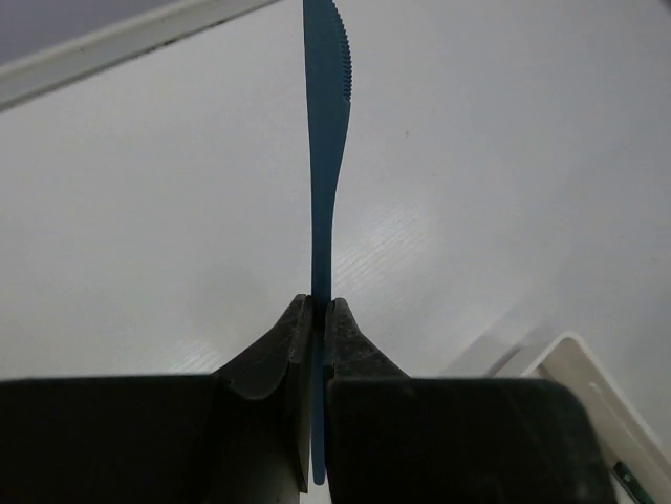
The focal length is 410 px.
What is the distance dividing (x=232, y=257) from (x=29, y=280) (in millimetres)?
154

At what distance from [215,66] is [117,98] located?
0.092 m

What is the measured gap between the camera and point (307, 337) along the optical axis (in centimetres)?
10.8

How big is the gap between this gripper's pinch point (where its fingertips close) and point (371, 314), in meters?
0.223

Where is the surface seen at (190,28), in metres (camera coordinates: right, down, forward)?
(-0.142, -0.220, 0.390)

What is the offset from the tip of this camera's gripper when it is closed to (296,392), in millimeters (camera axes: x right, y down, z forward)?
(-3, 11, -66)

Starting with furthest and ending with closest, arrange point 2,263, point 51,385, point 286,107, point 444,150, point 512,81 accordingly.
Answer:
point 512,81, point 444,150, point 286,107, point 2,263, point 51,385

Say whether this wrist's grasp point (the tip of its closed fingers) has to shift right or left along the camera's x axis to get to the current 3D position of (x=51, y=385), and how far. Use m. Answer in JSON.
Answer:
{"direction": "left", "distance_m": 0.018}

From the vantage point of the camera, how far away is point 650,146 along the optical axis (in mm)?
483

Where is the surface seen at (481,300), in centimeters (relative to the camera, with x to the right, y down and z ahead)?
(13.8, 4.1, 39.3)

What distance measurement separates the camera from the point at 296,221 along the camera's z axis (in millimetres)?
371

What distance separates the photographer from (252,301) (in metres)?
0.348

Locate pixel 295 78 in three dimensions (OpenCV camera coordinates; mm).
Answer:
(-43, -176, 401)

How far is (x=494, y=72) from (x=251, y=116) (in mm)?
276

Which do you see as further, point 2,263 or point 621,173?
point 621,173

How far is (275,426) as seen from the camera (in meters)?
0.061

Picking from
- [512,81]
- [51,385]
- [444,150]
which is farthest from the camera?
[512,81]

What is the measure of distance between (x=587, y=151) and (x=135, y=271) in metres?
0.484

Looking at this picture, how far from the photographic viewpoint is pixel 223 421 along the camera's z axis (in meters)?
0.044

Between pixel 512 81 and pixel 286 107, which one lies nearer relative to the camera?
pixel 286 107

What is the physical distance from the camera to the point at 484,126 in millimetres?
437

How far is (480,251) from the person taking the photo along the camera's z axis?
404mm

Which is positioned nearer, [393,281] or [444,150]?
[393,281]

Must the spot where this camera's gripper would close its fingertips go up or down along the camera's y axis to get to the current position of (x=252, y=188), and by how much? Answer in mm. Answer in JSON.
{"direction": "up", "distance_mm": 78}

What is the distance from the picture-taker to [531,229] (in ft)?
1.386

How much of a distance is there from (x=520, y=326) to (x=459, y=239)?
0.335ft

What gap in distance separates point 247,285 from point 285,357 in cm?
26.9
